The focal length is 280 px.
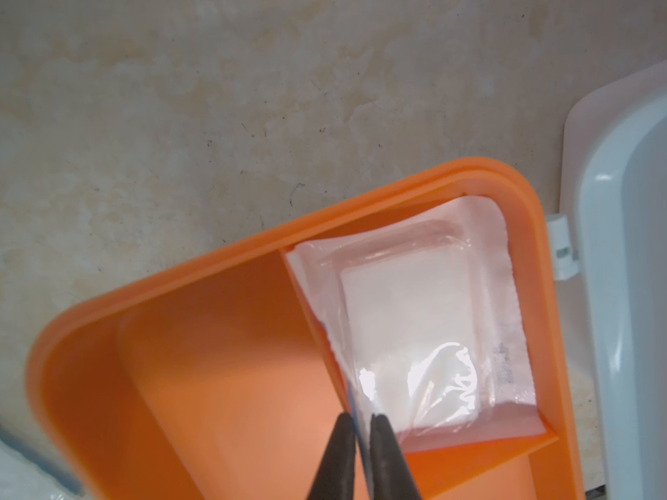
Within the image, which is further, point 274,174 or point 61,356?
point 274,174

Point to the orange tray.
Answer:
(222,368)

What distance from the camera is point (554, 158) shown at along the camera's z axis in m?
0.20

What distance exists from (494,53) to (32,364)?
10.68 inches

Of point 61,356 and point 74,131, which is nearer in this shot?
point 61,356

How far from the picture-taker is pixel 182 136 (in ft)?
0.62

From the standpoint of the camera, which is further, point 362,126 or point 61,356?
point 362,126

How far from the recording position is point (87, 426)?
0.298 ft

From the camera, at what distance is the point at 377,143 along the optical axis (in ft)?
0.64

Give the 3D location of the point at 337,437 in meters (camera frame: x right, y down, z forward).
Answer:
(0.001, 0.050, 0.077)

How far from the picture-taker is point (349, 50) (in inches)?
7.29

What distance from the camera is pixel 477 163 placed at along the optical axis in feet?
0.27

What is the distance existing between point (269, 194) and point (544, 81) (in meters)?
0.21

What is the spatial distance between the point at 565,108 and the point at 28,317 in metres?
0.40

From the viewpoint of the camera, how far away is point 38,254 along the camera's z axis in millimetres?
195

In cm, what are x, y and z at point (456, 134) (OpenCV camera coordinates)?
(8.9, -7.7, 19.8)

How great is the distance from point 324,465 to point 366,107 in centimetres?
18.8

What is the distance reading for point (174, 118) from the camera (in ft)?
0.61
